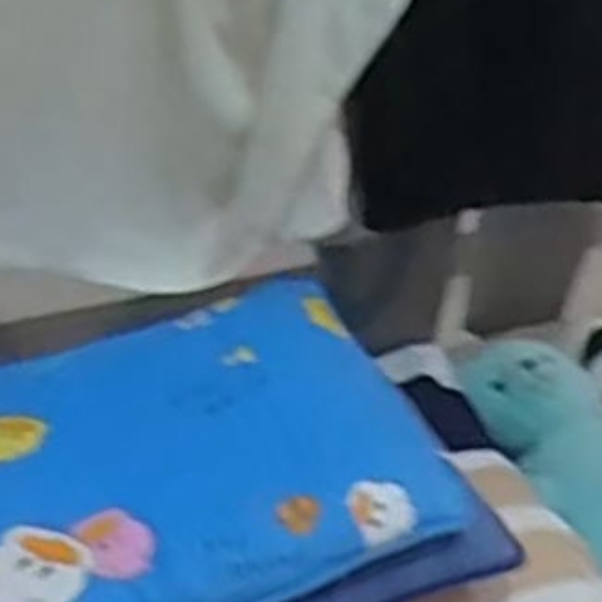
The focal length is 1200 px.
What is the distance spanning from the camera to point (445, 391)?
48.02 inches

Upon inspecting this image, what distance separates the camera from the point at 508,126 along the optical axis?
3.536ft

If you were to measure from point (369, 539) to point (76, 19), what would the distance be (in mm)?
450

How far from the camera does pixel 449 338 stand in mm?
1404

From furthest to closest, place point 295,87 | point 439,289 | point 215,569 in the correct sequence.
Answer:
1. point 439,289
2. point 295,87
3. point 215,569

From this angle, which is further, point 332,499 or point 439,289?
point 439,289

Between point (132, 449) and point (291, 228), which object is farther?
point (291, 228)

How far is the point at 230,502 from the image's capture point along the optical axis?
2.921 ft

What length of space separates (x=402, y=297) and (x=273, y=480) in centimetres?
36.5

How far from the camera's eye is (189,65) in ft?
3.097

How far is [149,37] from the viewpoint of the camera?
928mm

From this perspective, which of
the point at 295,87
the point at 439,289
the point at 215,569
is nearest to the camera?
the point at 215,569

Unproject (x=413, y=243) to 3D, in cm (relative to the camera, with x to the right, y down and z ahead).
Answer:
(10.8, -5.6, 115.7)

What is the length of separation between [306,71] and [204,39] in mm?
86

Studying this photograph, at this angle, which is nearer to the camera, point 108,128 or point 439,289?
point 108,128

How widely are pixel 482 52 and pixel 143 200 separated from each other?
1.030 ft

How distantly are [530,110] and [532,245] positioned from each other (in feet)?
0.775

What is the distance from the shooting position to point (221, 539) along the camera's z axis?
2.870 ft

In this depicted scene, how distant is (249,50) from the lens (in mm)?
938

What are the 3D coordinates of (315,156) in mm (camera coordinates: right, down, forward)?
(12, -122, 1000)

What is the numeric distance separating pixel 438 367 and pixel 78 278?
0.407 m

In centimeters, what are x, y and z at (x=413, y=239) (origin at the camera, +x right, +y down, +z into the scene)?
(10.8, -5.9, 115.4)

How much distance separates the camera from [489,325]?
1.358 m
